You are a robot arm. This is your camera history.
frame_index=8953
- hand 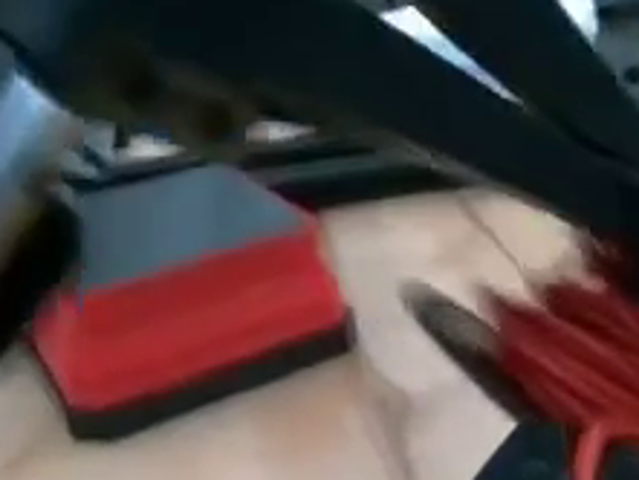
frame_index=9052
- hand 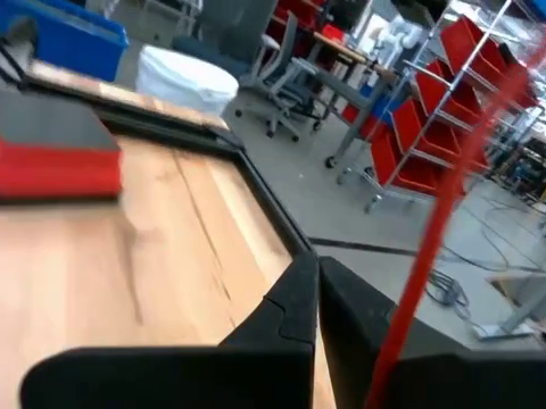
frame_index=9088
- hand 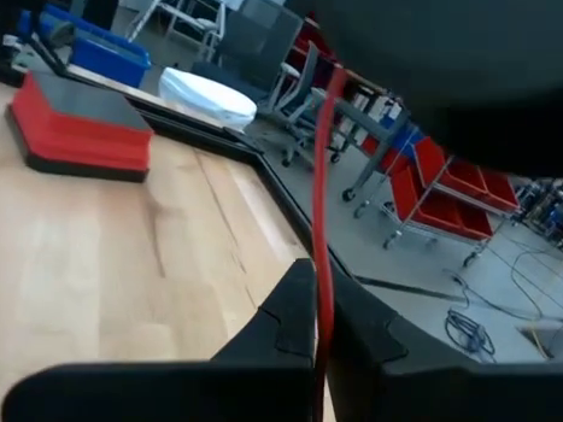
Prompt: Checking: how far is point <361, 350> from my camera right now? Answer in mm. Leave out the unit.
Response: 66

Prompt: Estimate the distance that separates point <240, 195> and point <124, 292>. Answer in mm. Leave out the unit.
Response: 251

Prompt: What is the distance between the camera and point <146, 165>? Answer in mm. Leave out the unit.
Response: 396

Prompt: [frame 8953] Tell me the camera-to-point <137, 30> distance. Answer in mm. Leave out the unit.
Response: 118

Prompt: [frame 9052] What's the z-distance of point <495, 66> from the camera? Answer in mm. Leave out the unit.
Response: 2656

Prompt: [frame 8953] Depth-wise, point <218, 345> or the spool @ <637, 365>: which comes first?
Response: spool @ <637, 365>

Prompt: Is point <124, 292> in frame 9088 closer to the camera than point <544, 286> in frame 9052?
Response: Yes

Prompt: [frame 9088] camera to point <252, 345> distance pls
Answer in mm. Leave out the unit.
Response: 61

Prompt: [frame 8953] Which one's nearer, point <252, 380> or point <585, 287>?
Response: point <585, 287>

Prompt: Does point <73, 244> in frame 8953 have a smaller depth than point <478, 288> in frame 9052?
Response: Yes

